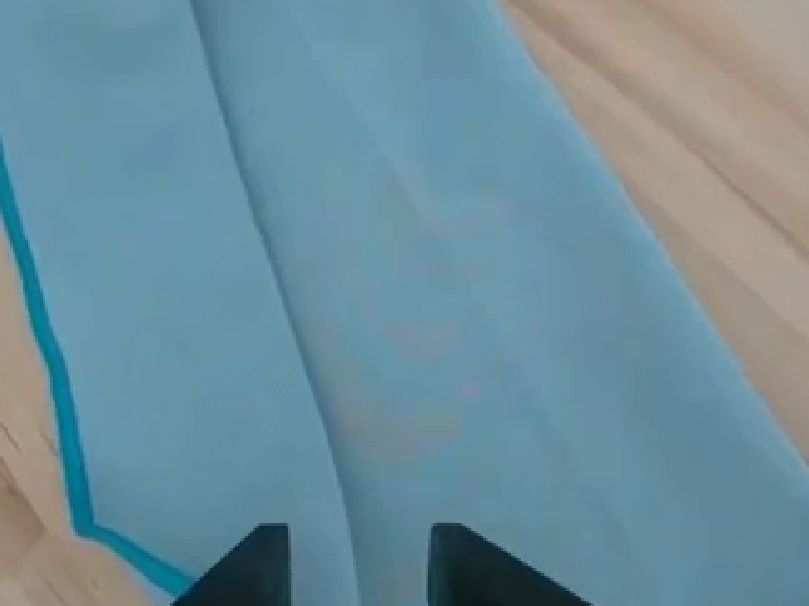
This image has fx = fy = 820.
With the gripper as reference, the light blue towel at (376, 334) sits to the right.
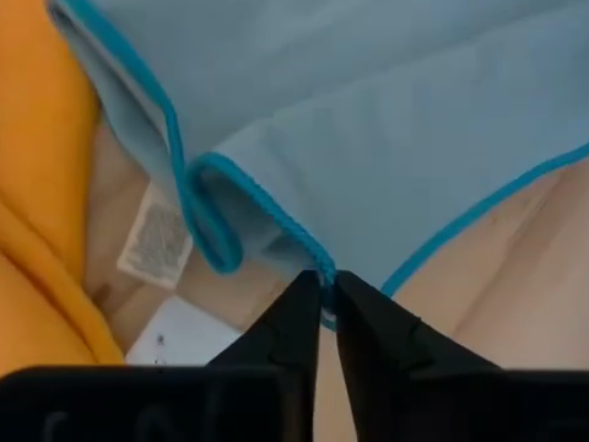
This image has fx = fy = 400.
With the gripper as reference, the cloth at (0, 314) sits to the left.
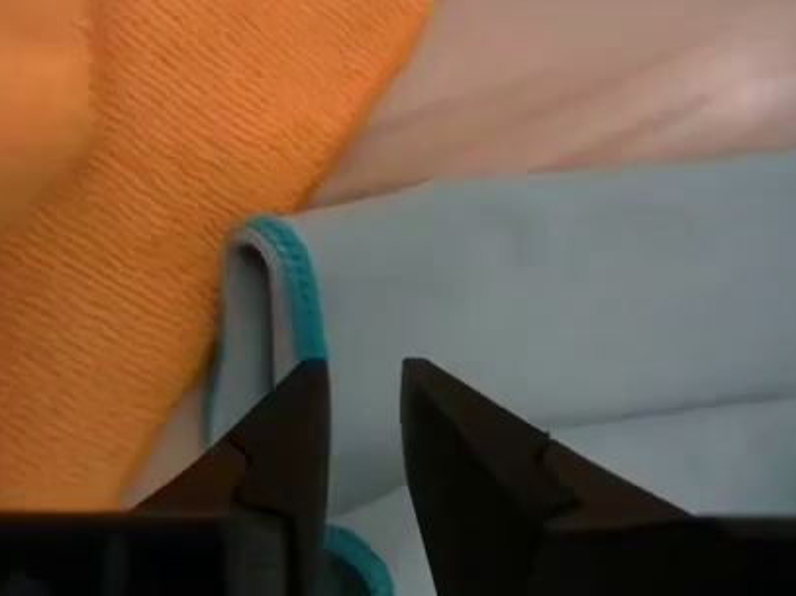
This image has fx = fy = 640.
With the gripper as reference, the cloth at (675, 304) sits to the right.
